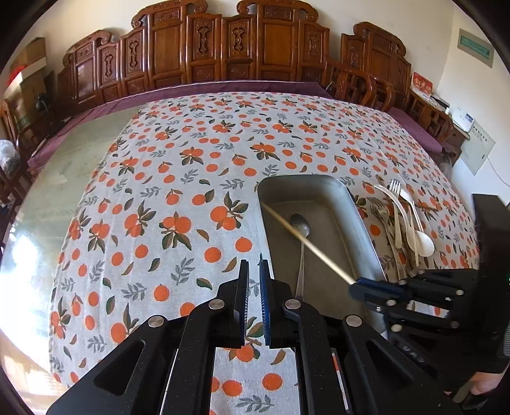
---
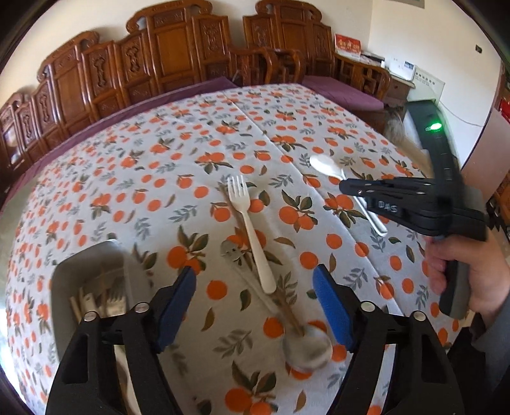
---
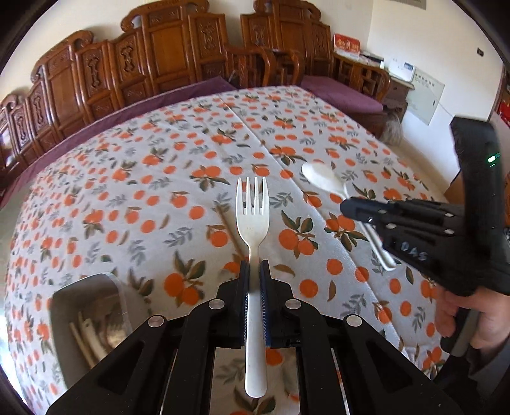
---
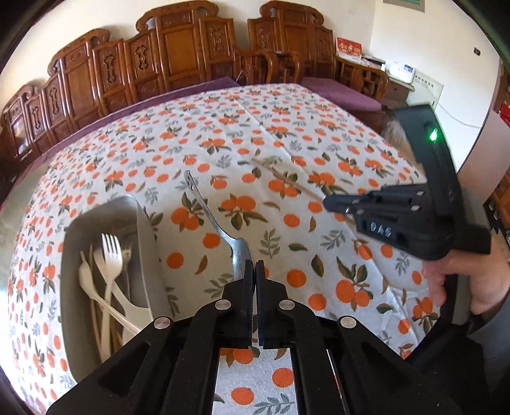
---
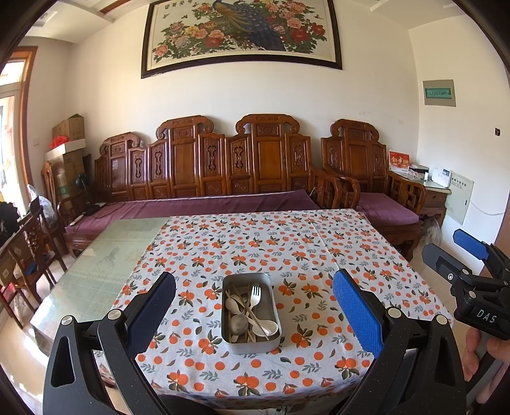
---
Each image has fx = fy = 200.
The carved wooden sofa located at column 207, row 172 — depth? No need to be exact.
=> 154 cm
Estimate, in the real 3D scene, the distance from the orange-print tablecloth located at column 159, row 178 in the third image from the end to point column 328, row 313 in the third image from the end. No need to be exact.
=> 30 cm
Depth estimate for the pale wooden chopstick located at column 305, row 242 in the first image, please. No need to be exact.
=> 24 cm
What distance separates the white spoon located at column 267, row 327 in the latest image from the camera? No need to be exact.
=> 37 cm
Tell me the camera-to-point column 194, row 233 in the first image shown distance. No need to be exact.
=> 25 cm
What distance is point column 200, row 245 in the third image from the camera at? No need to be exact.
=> 22 cm
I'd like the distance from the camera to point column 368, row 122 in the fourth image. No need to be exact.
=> 93 cm
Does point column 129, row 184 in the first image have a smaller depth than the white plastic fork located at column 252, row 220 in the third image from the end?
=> No
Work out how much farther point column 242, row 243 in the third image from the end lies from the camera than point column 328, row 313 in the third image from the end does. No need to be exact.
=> 5 cm
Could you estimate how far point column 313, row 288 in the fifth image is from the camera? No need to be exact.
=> 51 cm
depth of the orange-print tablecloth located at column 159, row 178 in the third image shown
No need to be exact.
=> 29 cm
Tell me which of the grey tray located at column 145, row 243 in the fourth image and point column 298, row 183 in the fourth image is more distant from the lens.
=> Point column 298, row 183 in the fourth image
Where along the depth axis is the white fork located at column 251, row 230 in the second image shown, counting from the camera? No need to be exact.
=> 22 cm
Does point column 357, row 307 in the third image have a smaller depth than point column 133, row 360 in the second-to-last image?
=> No
